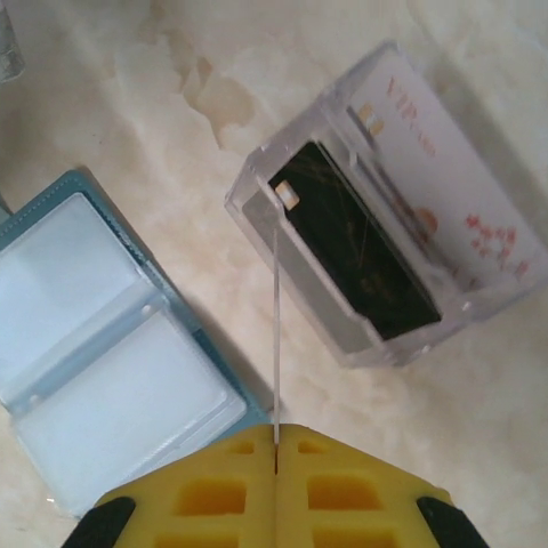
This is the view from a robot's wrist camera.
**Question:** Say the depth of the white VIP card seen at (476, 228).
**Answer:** 16.8 cm

